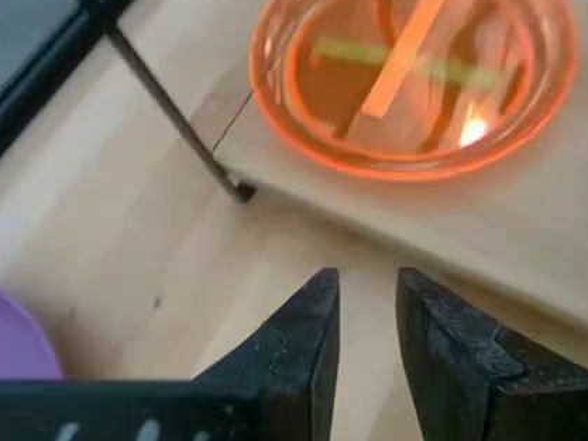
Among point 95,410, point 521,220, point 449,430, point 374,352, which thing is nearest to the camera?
point 95,410

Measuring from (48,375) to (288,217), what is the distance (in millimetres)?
151

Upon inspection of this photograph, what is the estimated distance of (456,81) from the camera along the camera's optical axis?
0.224 metres

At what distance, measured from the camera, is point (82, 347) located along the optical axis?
0.260 m

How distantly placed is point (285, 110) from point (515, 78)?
0.373ft

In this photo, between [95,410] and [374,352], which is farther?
[374,352]

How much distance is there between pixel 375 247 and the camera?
24.4 centimetres

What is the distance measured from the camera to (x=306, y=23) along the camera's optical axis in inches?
9.85

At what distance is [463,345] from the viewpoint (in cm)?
6.7

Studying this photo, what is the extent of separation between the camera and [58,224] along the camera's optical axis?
0.977 feet

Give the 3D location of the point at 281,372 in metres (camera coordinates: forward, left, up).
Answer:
(0.061, 0.002, -0.020)

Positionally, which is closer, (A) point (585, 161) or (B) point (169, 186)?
(A) point (585, 161)

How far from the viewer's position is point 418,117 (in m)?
0.220

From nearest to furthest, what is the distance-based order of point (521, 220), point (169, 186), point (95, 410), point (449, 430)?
point (95, 410)
point (449, 430)
point (521, 220)
point (169, 186)

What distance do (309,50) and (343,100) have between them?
0.128ft

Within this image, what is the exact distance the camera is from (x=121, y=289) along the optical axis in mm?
269

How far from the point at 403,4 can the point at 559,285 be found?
6.69 inches

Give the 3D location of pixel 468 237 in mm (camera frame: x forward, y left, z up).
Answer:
(196, -77, -7)

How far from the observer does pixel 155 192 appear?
29.1cm

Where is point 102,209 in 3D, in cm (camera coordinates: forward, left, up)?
(29.5, 11.9, 0.7)

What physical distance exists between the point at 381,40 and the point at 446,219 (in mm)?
108

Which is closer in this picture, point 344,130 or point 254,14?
point 344,130

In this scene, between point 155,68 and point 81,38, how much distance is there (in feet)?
0.204
